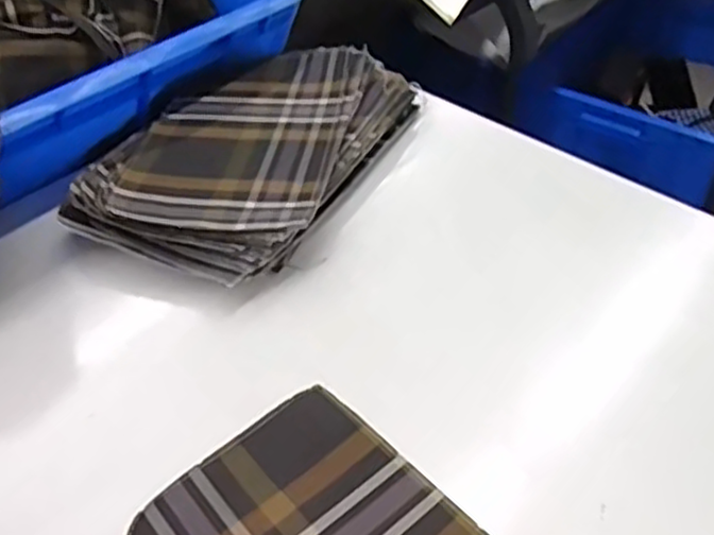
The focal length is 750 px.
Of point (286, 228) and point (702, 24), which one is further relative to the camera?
point (702, 24)

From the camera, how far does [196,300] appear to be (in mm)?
489

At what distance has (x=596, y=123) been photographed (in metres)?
1.15

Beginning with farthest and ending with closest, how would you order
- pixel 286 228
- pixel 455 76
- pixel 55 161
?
pixel 455 76 → pixel 55 161 → pixel 286 228

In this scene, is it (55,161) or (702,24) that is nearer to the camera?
(55,161)

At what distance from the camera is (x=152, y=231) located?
0.51 metres

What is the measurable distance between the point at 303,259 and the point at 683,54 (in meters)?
1.18

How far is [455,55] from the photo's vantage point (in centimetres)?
140.4

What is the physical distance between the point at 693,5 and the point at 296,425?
4.505 ft

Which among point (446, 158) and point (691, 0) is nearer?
point (446, 158)

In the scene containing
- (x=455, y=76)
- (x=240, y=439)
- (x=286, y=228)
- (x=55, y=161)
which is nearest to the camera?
(x=240, y=439)

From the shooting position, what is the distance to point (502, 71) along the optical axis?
128.4 centimetres

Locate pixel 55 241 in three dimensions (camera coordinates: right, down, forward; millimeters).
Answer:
(-217, -19, 542)

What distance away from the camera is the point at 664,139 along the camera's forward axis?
1104 millimetres

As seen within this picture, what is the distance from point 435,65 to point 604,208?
844 mm

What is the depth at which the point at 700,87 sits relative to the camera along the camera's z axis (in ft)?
4.55

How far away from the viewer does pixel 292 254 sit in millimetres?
528

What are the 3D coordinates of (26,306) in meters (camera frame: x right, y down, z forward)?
(-0.221, 0.026, 0.502)

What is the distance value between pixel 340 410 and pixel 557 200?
31.6 centimetres

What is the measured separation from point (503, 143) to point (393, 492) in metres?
0.36

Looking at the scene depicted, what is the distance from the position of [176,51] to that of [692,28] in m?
1.18

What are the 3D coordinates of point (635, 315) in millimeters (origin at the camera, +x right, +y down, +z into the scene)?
(224, 39, 605)

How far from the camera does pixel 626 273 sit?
0.63 m
